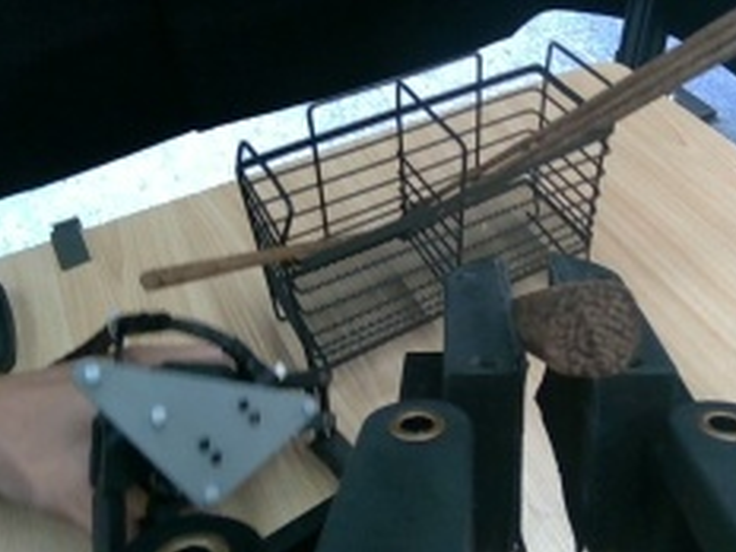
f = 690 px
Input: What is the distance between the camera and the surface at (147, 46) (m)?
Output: 1.27 m, roughly.
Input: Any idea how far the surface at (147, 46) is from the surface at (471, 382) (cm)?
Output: Just about 132 cm.
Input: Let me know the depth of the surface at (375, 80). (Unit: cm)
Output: I'd say 155 cm.
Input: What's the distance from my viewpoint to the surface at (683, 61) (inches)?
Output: About 13 in.
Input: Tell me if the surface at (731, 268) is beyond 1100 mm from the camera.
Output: No.
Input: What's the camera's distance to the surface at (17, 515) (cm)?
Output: Roughly 40 cm.
